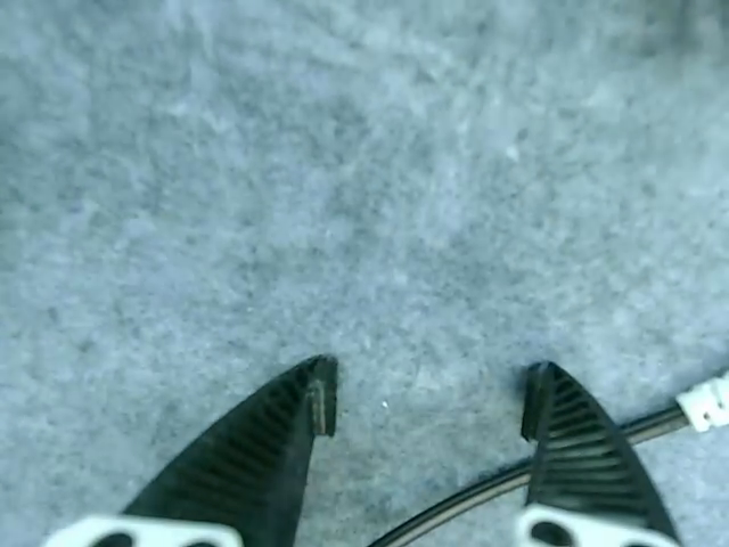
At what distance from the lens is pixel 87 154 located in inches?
4.45

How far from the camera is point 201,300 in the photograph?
12.6 cm

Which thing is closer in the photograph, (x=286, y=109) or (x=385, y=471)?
(x=286, y=109)

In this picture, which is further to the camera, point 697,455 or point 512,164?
point 697,455

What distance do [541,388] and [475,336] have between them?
0.024 m

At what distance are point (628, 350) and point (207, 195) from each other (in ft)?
0.352

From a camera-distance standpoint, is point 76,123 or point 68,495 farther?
point 68,495

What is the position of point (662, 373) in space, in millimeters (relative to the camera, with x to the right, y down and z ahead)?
(71, 25, 130)

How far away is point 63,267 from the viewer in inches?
4.82

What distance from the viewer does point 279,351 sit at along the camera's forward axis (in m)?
0.131

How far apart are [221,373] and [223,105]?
0.218ft

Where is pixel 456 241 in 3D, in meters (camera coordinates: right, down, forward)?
(0.018, -0.008, 0.119)

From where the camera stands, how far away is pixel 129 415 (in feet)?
0.454

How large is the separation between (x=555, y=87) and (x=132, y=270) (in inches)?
4.08

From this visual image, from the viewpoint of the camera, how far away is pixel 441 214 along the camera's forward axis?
11.7cm

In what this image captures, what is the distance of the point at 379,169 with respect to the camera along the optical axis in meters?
0.113

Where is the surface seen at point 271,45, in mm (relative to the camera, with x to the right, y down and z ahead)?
(-22, -46, 104)

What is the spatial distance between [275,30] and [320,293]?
0.058 metres

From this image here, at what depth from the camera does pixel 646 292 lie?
0.400 ft

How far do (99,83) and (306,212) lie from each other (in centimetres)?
5.0

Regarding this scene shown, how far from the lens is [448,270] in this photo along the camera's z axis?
0.122 meters
